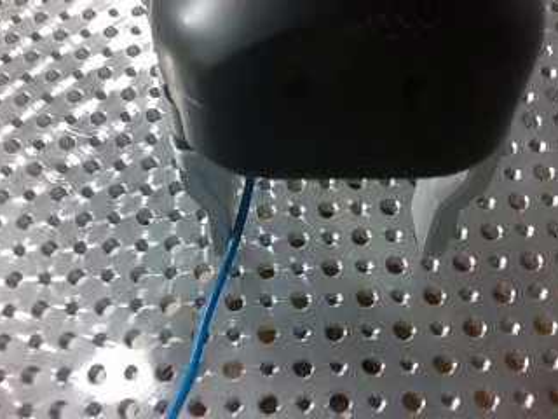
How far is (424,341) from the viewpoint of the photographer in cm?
21.5

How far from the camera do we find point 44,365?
0.734 feet

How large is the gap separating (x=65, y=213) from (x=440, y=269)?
174 mm

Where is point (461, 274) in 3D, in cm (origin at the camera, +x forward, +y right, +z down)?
(22.5, 7.8, 2.8)

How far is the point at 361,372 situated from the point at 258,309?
0.163 ft

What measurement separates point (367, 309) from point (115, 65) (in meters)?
0.185

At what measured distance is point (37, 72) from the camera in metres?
0.291

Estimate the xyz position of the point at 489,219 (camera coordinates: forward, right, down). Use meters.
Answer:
(0.235, 0.093, 0.004)

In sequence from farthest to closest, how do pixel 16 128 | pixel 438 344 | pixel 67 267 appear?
pixel 16 128
pixel 67 267
pixel 438 344

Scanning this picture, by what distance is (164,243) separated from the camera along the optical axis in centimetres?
24.2

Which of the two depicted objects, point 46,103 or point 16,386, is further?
point 46,103

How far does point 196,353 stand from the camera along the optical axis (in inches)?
8.56

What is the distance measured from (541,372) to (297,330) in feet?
0.321

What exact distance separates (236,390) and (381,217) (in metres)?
0.098

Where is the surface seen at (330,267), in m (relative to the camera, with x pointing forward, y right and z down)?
(0.236, 0.023, 0.026)

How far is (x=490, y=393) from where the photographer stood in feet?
0.676

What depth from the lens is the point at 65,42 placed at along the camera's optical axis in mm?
298

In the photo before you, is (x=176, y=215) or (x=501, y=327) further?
(x=176, y=215)

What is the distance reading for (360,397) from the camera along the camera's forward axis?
0.208 m

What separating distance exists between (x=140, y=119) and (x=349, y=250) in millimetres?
126

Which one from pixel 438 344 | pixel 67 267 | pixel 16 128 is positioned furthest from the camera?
pixel 16 128

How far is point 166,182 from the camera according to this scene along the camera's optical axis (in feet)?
0.838

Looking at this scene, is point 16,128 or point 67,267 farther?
point 16,128
